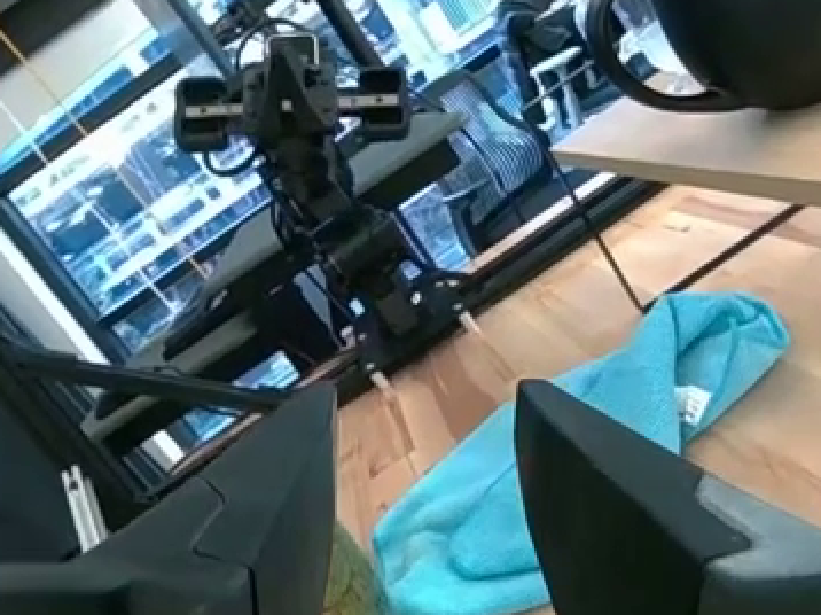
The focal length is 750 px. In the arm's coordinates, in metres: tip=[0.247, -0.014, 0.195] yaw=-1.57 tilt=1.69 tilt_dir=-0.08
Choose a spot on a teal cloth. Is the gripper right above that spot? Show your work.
Teal cloth: pixel (631, 393)
Spot straight below the gripper: below the image
Error right in the image ≈ 0.061 m
Error up in the image ≈ 0.317 m
Image right, in the arm's axes = (cos(yaw), sin(yaw)) = (cos(-1.57), sin(-1.57)) = (0.001, -1.000)
Image up, in the arm's axes = (-sin(yaw), cos(yaw)) = (1.000, 0.001)
Move = error right × image right + error up × image up = 0.061 × (0.001, -1.000) + 0.317 × (1.000, 0.001) = (0.317, -0.061) m
New position = tip + move = (0.247, -0.014) + (0.317, -0.061) = (0.564, -0.075) m
Distance to move = √(0.317² + (-0.061)²) = 0.323 m
Lined up (within 0.02 m)? 0.323 ≥ 0.02, so no
